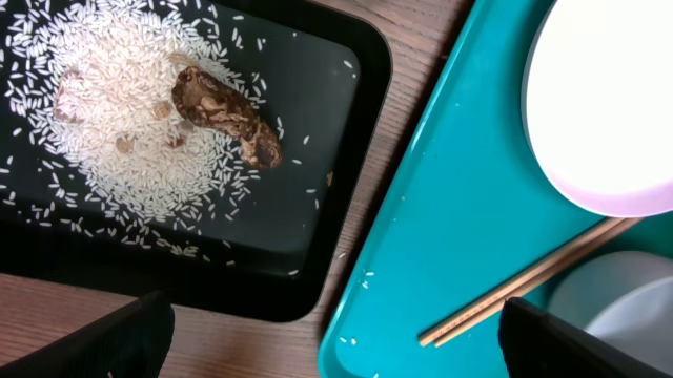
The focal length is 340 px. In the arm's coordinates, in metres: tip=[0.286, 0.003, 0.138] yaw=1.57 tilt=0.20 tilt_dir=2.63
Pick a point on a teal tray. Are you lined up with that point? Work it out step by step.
Teal tray: pixel (475, 216)
Going straight down, the gripper lands at: (316, 181)
Offset right in the picture ≈ 0.116 m
Offset up in the picture ≈ -0.029 m
Picture right, in the arm's axes = (cos(yaw), sin(yaw)) = (cos(1.57), sin(1.57)) = (0.001, 1.000)
Picture up, in the arm's axes = (-sin(yaw), cos(yaw)) = (-1.000, 0.001)
Move = offset right × picture right + offset up × picture up = 0.116 × (0.001, 1.000) + (-0.029) × (-1.000, 0.001) = (0.029, 0.116) m
Goal = tip + move = (0.286, 0.003) + (0.029, 0.116) = (0.315, 0.119) m
Length of the move = √(0.029² + 0.116²) = 0.120 m
Lined up (within 0.02 m)? 0.120 ≥ 0.02, so no
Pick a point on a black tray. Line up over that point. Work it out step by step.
Black tray: pixel (284, 237)
Going straight down, the gripper lands at: (316, 181)
Offset right in the picture ≈ -0.023 m
Offset up in the picture ≈ -0.041 m
Picture right, in the arm's axes = (cos(yaw), sin(yaw)) = (cos(1.57), sin(1.57)) = (0.001, 1.000)
Picture up, in the arm's axes = (-sin(yaw), cos(yaw)) = (-1.000, 0.001)
Move = offset right × picture right + offset up × picture up = -0.023 × (0.001, 1.000) + (-0.041) × (-1.000, 0.001) = (0.041, -0.023) m
Goal = tip + move = (0.286, 0.003) + (0.041, -0.023) = (0.327, -0.020) m
Length of the move = √(0.041² + (-0.023)²) = 0.047 m
Lined up to begin with (within 0.02 m)? 0.047 ≥ 0.02, so no
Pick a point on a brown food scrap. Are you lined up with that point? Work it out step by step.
Brown food scrap: pixel (211, 104)
Going straight down, the gripper lands at: (316, 181)
Offset right in the picture ≈ -0.058 m
Offset up in the picture ≈ 0.052 m
Picture right, in the arm's axes = (cos(yaw), sin(yaw)) = (cos(1.57), sin(1.57)) = (0.001, 1.000)
Picture up, in the arm's axes = (-sin(yaw), cos(yaw)) = (-1.000, 0.001)
Move = offset right × picture right + offset up × picture up = -0.058 × (0.001, 1.000) + 0.052 × (-1.000, 0.001) = (-0.052, -0.058) m
Goal = tip + move = (0.286, 0.003) + (-0.052, -0.058) = (0.234, -0.055) m
Length of the move = √((-0.052)² + (-0.058)²) = 0.078 m
Lined up (within 0.02 m)? 0.078 ≥ 0.02, so no
